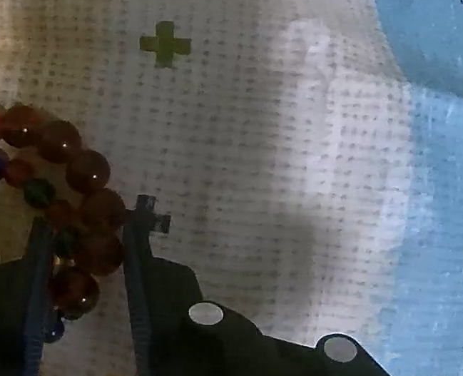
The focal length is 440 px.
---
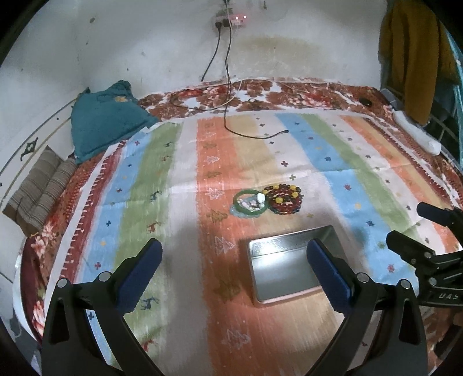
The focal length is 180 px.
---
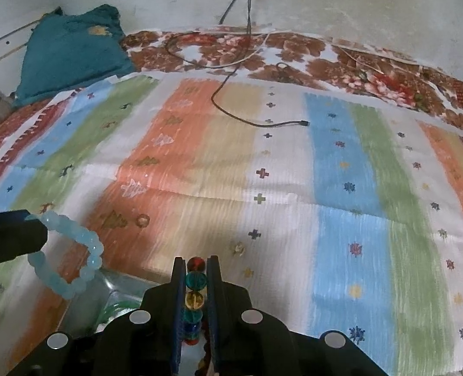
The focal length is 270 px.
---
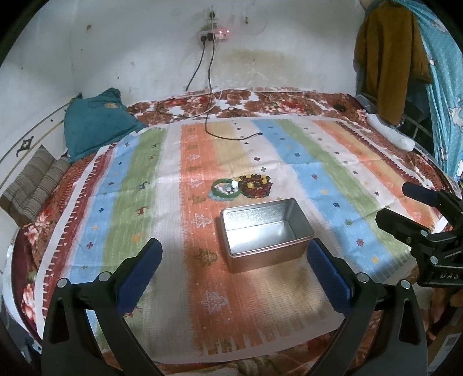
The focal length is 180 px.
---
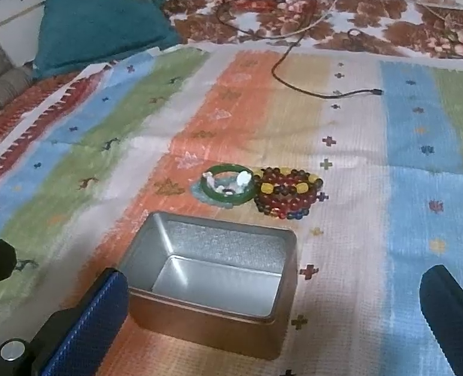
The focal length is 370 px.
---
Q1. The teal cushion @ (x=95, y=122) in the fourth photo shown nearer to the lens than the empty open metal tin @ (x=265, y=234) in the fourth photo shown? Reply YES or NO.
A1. NO

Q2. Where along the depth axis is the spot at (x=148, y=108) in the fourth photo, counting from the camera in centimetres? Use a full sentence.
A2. The spot at (x=148, y=108) in the fourth photo appears at a camera distance of 86.9 centimetres.

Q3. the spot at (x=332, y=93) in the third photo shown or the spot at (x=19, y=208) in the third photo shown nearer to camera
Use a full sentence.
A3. Of the spot at (x=332, y=93) in the third photo shown and the spot at (x=19, y=208) in the third photo shown, the lower depth value goes to the spot at (x=19, y=208) in the third photo shown.

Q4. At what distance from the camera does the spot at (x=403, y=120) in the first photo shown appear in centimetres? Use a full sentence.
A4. The estimated depth of the spot at (x=403, y=120) in the first photo shown from the camera is 14.2 centimetres.

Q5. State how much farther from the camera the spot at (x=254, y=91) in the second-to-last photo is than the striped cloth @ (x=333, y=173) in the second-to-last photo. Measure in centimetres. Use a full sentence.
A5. Compared with the striped cloth @ (x=333, y=173) in the second-to-last photo, the spot at (x=254, y=91) in the second-to-last photo is farther from the lens by 49.3 centimetres.

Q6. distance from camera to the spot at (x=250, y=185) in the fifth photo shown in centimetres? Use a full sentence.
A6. By my estimate, the spot at (x=250, y=185) in the fifth photo shown is 45.2 centimetres from the camera.

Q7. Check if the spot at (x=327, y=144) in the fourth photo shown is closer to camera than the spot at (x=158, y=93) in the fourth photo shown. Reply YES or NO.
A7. YES

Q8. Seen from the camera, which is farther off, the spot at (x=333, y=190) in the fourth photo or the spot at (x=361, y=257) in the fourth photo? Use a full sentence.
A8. Between the spot at (x=361, y=257) in the fourth photo and the spot at (x=333, y=190) in the fourth photo, the one that lies farther from the camera is the spot at (x=333, y=190) in the fourth photo.

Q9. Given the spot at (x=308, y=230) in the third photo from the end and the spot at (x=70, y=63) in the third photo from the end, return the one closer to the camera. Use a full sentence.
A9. Between the spot at (x=70, y=63) in the third photo from the end and the spot at (x=308, y=230) in the third photo from the end, the nearer to the camera turns out to be the spot at (x=308, y=230) in the third photo from the end.

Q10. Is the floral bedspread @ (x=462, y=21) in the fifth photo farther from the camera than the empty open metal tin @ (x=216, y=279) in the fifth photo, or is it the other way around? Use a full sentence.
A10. Out of the floral bedspread @ (x=462, y=21) in the fifth photo and the empty open metal tin @ (x=216, y=279) in the fifth photo, the one further from the camera is the floral bedspread.

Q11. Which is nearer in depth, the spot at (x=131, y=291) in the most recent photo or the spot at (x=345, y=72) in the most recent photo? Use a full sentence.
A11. From the camera's viewpoint, the closer of the spot at (x=131, y=291) in the most recent photo and the spot at (x=345, y=72) in the most recent photo is the spot at (x=131, y=291) in the most recent photo.

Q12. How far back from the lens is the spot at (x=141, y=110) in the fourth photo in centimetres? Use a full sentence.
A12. In camera coordinates, the spot at (x=141, y=110) in the fourth photo has a depth of 84.9 centimetres.

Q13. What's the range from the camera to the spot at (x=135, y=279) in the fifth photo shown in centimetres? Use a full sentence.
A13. The depth of the spot at (x=135, y=279) in the fifth photo shown is 32.4 centimetres.

